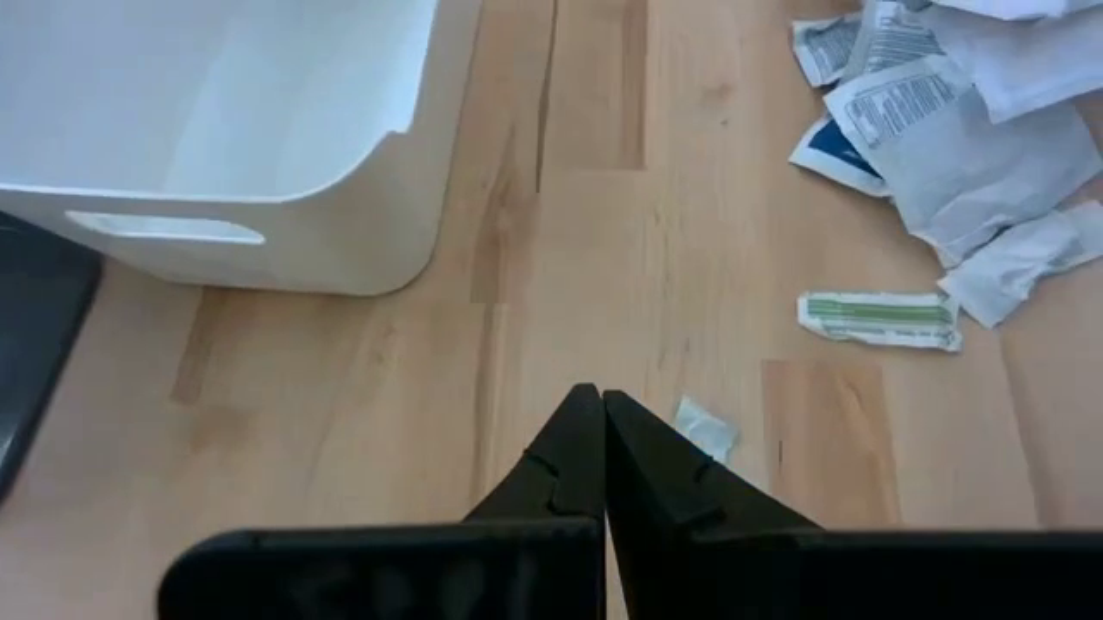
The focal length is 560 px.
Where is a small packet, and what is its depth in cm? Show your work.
Position in the image: (705, 427)
Endpoints: (676, 412), (733, 448)
Apparent size = sqrt((733 - 676)**2 + (448 - 412)**2) = 67 px
True size ~ 2.3 cm
Distance from the camera = focal length * true size / apparent size = 560 * 2.3 / 67 = 19.2 cm
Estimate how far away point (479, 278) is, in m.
0.221
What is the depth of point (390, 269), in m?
0.203
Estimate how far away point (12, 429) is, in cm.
19.7
